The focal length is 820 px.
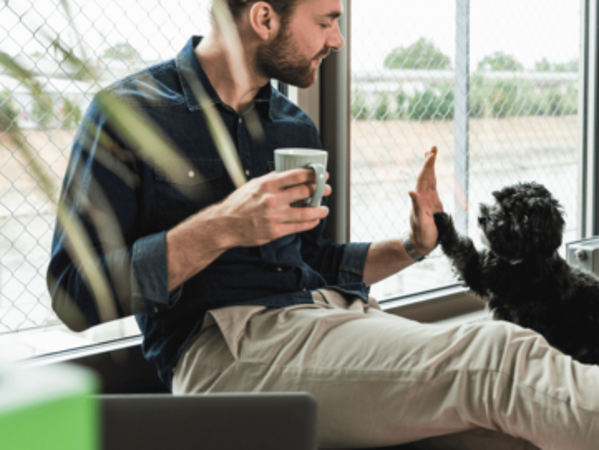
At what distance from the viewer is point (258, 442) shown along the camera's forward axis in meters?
1.05

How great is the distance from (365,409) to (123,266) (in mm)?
420

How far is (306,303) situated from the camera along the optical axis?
1.44 m

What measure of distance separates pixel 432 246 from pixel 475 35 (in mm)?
1242

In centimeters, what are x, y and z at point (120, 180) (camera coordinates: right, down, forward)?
(-27, -7, 130)

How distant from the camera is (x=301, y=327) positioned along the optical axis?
1.35 meters

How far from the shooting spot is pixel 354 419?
1297mm

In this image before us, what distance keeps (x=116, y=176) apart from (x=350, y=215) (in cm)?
85

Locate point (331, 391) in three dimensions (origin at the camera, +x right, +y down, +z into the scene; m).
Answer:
(0.05, 0.25, 1.29)

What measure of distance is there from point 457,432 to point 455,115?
1.39 metres

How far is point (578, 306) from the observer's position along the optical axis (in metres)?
1.54

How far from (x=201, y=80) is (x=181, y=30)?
0.49 metres

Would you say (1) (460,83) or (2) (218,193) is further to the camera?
(1) (460,83)

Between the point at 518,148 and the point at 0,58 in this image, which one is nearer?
the point at 0,58

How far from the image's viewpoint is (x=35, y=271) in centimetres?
175

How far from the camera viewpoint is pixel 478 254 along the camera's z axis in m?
1.66

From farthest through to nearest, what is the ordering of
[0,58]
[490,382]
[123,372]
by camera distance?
[123,372] → [490,382] → [0,58]

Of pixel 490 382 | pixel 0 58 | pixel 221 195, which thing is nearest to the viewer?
pixel 0 58

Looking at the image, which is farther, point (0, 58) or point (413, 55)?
point (413, 55)

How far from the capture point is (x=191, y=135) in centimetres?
139

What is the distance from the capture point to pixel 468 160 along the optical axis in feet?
8.46

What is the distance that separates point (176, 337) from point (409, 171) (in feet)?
3.82

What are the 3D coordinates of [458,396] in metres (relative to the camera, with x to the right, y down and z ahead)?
(0.23, 0.25, 1.21)
